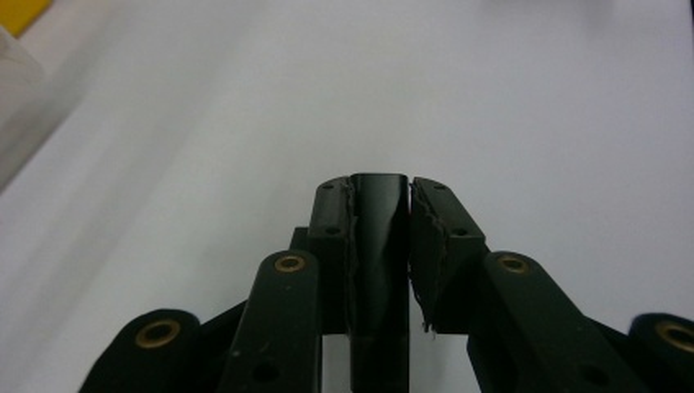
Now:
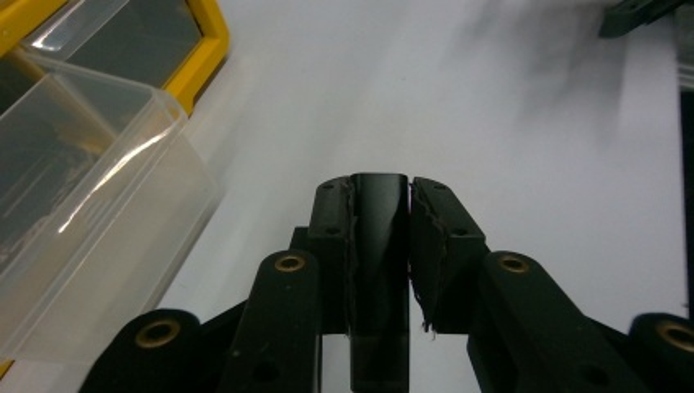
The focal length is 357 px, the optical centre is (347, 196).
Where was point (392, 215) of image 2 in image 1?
moved
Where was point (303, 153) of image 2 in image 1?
[195, 49]
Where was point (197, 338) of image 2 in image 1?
on the gripper
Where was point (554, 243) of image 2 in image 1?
[527, 151]
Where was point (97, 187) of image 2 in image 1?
out of view
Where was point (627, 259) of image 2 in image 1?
[626, 169]
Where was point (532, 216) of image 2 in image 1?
[499, 119]
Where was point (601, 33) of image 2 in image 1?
moved
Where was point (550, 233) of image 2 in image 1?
[523, 139]
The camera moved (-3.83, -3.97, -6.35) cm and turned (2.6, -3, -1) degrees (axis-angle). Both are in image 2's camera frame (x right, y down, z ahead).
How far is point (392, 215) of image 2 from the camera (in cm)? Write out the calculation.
Match in image 1: it moved, so can't triangulate
Estimated depth: about 9.4 cm
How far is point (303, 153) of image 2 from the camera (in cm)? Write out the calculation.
Match in image 1: (195, 49)
Lens distortion: small
Without the rotation = (195, 49) rotated by (-2.6, 3, 1) degrees = (221, 68)
Shift in y = 68 - 153 = -85 px
Pixels from centre = 68 - 196 = -128 px
Depth = (focal length * move down - pixels from centre * move ahead) / shift = (357 * (-3.97) - (-128) * (-6.35)) / (-85) = (-1417.29 - 812.8) / (-85) = -2230.09 / (-85) = 26.2 cm
